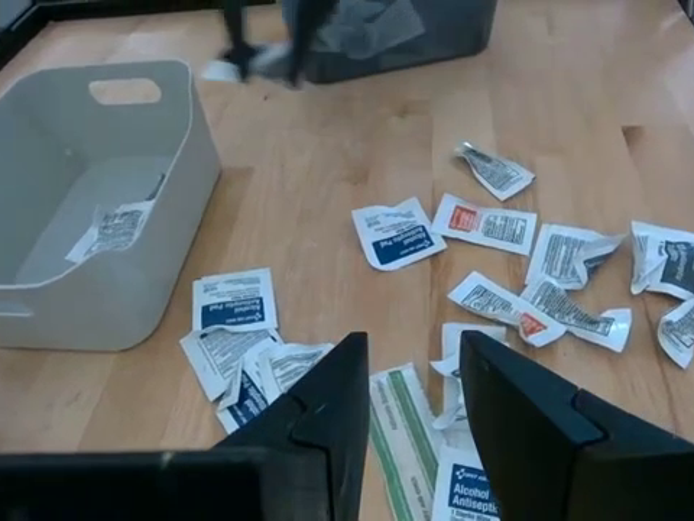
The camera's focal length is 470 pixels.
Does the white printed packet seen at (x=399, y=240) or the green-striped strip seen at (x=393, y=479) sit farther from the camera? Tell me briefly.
The white printed packet is deeper.

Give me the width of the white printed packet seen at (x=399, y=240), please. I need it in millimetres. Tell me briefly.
Close to 48 millimetres.

